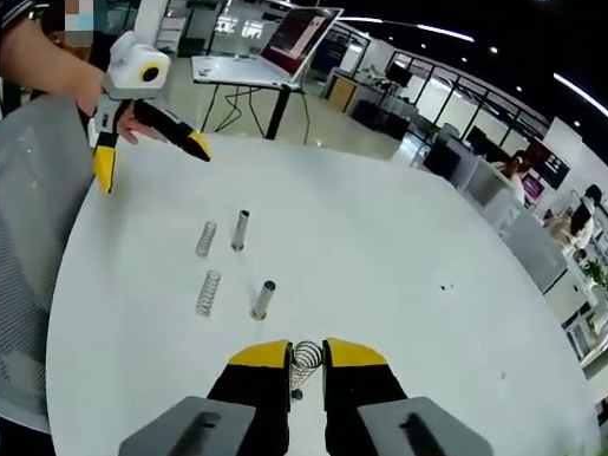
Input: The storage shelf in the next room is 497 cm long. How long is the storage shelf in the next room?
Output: 497 cm
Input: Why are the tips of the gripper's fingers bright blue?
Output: The tips of the gripper's fingers are yellow, not blue.
Input: Depth to pixel 380,96, please. Round it.
Output: 14 feet
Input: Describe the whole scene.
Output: A gripper with black and yellow fingers holds a coiled spring over a white table, where more springs and upright metal pins are set out. Another gripper is held in a person's hand at the upper left. Behind the table is an open office with desks, screens and people.
Input: By how much does the camera's distance to pixel 430,78 exceed its distance to pixel 278,64? Round it.
Output: 12 feet
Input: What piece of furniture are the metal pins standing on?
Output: A white table
Input: What's the 3D distance pixel 446,336 to the small coiled steel spring seen at 306,357? Round it.
Output: 1 foot
